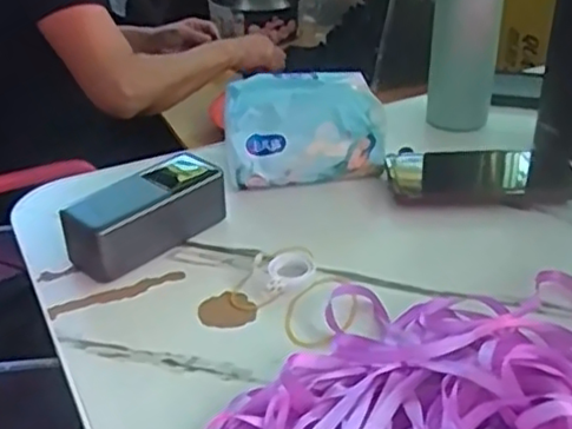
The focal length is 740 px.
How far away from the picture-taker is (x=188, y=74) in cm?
114.7

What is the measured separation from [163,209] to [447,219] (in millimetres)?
248

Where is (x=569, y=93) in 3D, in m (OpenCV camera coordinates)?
(0.266, -0.114, 0.688)

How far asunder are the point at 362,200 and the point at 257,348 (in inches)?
8.28

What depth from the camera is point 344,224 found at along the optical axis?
652 mm

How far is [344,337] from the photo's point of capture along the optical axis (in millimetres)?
495

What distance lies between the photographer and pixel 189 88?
1.155 meters

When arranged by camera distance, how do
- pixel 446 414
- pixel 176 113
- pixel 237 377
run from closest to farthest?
pixel 446 414, pixel 237 377, pixel 176 113

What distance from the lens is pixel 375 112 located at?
2.250 ft

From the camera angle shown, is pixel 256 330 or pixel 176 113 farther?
pixel 176 113

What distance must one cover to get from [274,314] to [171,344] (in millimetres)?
76

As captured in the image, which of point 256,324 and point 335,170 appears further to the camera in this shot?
point 335,170

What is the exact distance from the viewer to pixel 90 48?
1.093 meters

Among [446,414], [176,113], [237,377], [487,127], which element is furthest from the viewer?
[176,113]

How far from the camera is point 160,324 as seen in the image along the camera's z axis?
0.533m

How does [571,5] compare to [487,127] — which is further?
[487,127]

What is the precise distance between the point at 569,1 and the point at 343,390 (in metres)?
0.425

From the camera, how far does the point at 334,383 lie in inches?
17.83

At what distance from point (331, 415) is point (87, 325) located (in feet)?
0.667

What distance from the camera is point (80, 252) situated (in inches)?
22.82

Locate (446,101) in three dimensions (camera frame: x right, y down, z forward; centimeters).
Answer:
(17.1, -12.0, 78.3)

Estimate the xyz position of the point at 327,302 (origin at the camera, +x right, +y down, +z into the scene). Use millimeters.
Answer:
(30, 64, 536)

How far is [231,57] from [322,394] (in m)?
0.846
